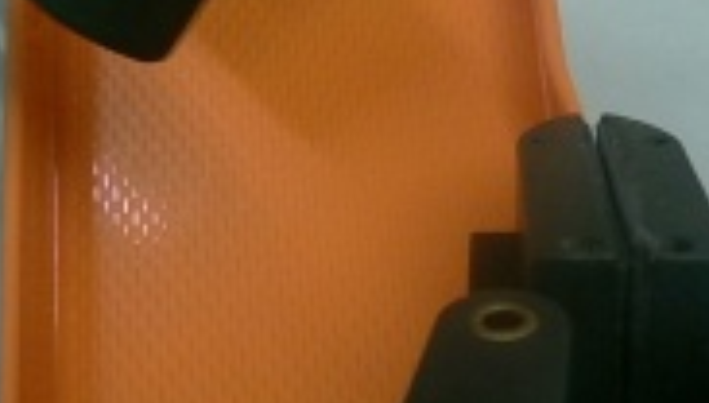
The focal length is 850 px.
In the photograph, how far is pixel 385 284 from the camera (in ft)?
0.36

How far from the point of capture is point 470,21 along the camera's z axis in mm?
116

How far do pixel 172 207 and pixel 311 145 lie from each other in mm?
20

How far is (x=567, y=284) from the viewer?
0.223 ft

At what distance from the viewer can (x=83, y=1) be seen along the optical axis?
0.09m

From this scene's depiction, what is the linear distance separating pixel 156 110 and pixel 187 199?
0.048ft

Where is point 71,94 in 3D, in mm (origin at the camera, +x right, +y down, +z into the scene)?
(-40, -16, 129)

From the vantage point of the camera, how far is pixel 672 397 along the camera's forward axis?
0.223 ft

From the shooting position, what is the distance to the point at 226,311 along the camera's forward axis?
0.370 feet

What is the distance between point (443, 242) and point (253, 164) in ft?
0.09

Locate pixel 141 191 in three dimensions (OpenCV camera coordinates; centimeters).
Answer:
(-2.8, -0.2, 12.0)

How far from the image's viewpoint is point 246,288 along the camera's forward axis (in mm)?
113

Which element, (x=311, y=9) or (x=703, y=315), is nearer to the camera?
(x=703, y=315)

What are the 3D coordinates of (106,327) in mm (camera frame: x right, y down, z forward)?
(-31, 16, 116)

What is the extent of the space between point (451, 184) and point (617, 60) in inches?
7.94

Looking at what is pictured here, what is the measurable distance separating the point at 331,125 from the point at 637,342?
6.0 centimetres

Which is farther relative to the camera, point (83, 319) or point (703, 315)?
point (83, 319)

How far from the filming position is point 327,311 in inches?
4.35

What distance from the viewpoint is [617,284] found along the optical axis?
67mm
